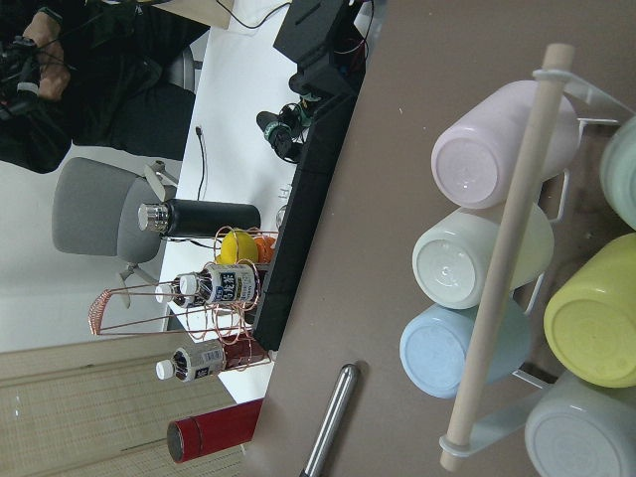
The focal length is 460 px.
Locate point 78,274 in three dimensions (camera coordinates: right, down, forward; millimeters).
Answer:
(-1244, 173, 2389)

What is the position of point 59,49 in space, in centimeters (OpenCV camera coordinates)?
(-65.2, -48.3, 115.7)

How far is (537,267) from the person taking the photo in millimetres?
321

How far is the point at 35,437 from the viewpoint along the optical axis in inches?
56.06

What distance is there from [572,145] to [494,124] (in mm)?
74

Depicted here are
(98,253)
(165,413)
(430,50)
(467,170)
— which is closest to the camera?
(467,170)

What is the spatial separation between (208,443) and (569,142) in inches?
25.66

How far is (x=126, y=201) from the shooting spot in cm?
187.3

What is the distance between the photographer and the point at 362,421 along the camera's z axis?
1.888ft

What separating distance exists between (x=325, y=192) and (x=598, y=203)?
13.44 inches

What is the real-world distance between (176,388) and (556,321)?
5.907 ft

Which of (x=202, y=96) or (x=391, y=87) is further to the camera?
(x=202, y=96)

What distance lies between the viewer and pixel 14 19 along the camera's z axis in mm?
1137

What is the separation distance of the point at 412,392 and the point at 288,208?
0.28 m

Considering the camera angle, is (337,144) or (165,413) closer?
(337,144)

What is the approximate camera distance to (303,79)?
2.068 ft

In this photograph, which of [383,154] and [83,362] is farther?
[83,362]

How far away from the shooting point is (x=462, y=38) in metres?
0.47

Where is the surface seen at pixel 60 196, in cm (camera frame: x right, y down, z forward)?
(-97.9, -17.1, 174.9)

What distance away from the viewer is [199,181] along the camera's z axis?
114.3 cm

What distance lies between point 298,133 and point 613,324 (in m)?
0.63

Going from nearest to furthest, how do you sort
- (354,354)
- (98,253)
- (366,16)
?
1. (354,354)
2. (366,16)
3. (98,253)

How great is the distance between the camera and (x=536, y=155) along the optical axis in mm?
245
